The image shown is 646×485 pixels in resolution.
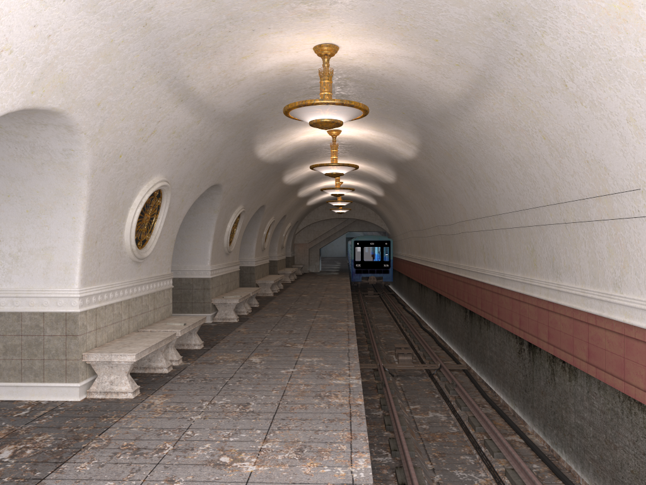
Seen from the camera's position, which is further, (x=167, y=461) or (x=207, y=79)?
(x=207, y=79)

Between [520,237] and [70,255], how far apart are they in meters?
6.05

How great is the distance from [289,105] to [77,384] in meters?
3.86

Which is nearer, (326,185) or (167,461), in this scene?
(167,461)

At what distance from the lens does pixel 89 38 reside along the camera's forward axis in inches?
171

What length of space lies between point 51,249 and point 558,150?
218 inches

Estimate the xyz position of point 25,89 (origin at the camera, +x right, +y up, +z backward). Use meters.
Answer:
(-2.22, 1.14, -4.18)

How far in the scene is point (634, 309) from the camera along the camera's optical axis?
5103 millimetres

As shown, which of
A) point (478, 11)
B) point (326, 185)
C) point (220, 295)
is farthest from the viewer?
point (326, 185)

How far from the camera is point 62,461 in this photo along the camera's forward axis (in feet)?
14.5

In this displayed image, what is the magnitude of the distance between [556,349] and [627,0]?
464 centimetres

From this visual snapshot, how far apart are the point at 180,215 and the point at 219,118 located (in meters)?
2.19

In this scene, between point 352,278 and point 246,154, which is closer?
point 246,154

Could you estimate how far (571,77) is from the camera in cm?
470

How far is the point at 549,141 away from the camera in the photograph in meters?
5.88

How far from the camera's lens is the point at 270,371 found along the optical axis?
7561 millimetres

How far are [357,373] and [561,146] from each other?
376 centimetres

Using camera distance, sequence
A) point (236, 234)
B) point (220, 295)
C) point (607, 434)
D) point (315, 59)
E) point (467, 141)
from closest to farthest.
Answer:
1. point (607, 434)
2. point (315, 59)
3. point (467, 141)
4. point (220, 295)
5. point (236, 234)

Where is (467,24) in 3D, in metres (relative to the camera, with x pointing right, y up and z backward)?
(1.31, 1.98, -5.07)

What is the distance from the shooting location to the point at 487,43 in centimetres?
523

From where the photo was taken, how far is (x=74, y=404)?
6008 mm

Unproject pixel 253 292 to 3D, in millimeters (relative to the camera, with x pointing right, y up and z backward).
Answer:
(-1760, -1278, -14257)

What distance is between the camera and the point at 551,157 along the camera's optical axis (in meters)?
6.07
